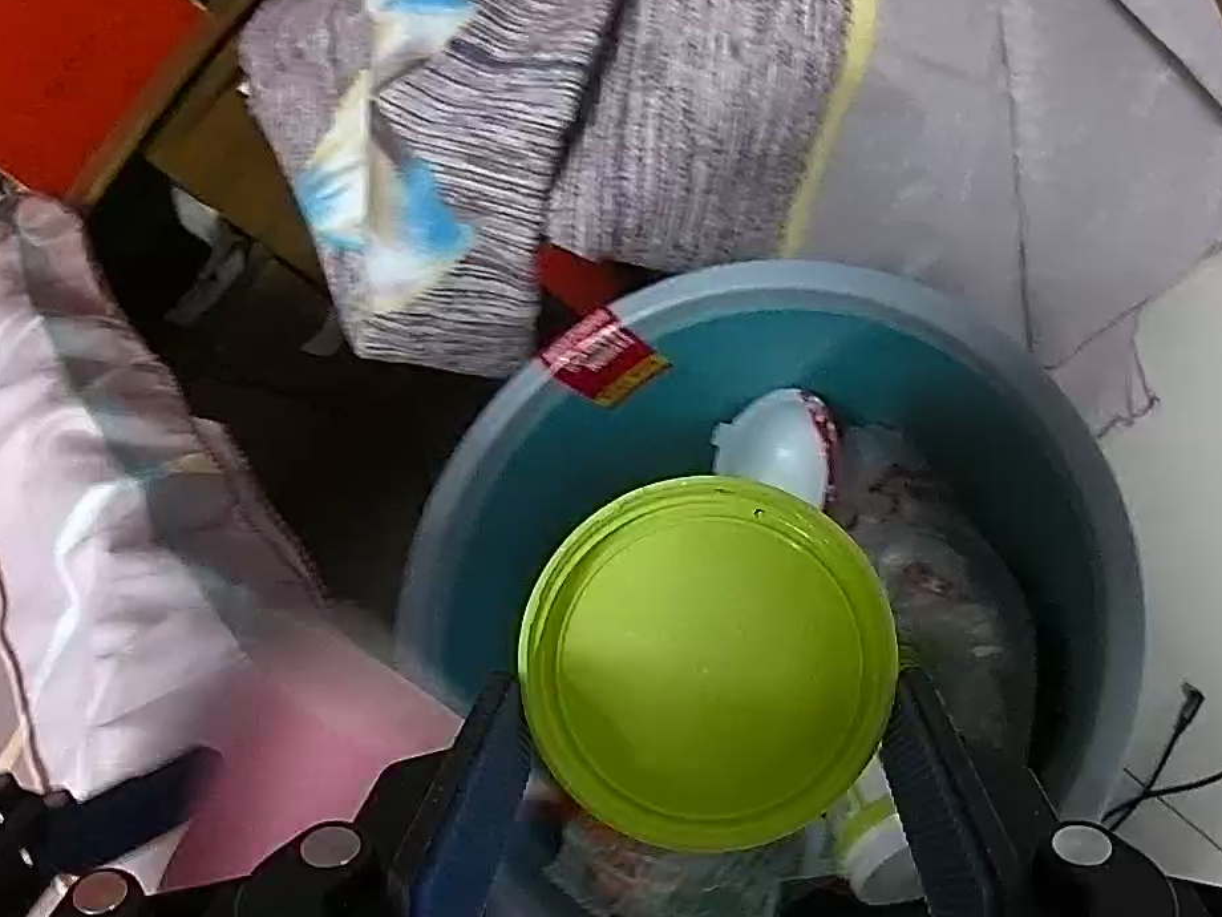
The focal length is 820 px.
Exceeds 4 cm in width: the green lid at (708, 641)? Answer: yes
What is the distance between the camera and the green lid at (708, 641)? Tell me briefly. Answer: About 12.1 cm.
